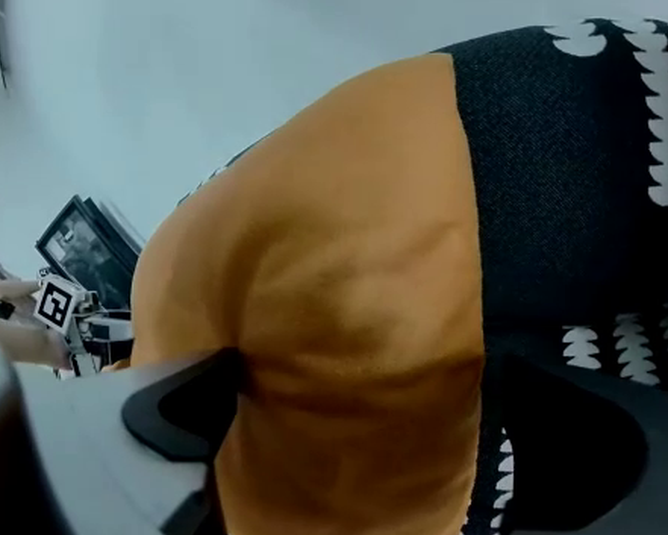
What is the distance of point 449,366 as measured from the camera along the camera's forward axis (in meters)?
0.09

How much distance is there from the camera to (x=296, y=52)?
234mm

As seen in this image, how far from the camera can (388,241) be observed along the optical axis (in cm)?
9.5

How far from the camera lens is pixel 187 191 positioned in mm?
523

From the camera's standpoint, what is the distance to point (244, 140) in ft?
1.14

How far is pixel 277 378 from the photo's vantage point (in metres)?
0.12

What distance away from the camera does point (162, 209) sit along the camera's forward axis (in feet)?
2.17

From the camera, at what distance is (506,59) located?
0.09m
